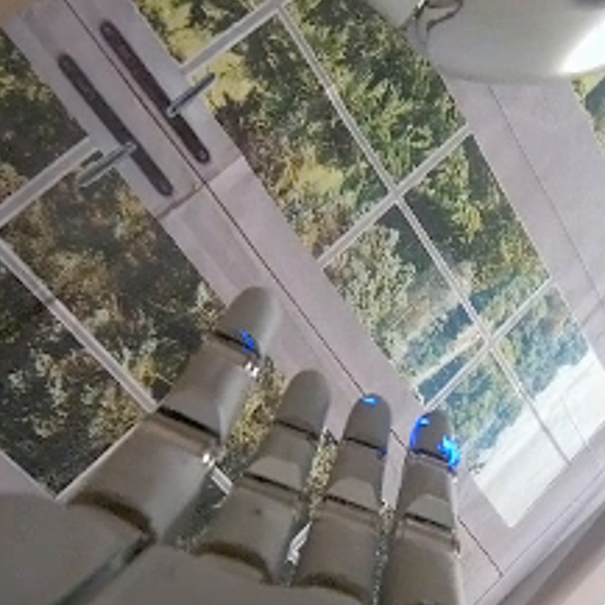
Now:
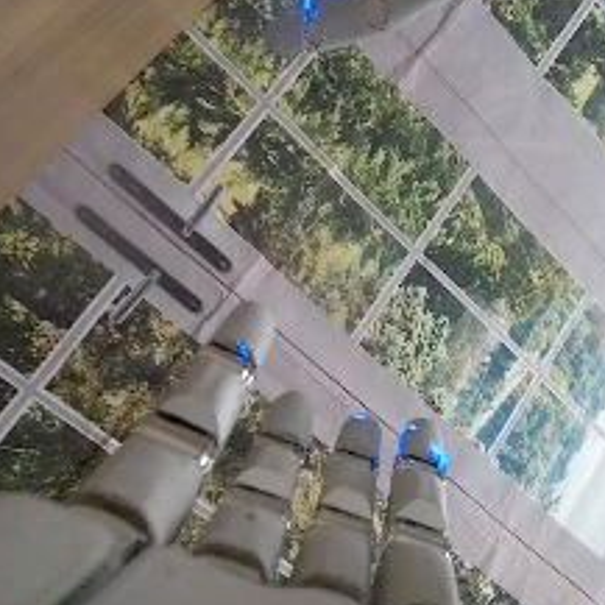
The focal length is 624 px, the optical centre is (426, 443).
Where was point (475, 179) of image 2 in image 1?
[468, 138]
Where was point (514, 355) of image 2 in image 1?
[470, 319]
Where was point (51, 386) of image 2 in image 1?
[3, 232]
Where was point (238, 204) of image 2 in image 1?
[228, 98]
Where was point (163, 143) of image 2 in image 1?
[162, 14]
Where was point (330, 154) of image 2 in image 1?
[330, 73]
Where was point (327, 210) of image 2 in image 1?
[317, 129]
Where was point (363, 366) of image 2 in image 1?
[323, 293]
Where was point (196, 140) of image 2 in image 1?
[197, 21]
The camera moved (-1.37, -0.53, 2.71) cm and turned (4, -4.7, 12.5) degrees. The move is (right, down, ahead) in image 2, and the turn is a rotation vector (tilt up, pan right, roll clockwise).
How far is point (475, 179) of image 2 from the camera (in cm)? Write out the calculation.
Match in image 1: (468, 138)
Lens distortion: small, but non-square pixels can throw off triangulation
Depth ≈ 71.1 cm
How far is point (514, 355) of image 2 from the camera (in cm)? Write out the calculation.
Match in image 1: (470, 319)
Lens distortion: small, but non-square pixels can throw off triangulation
Depth ≈ 73.4 cm
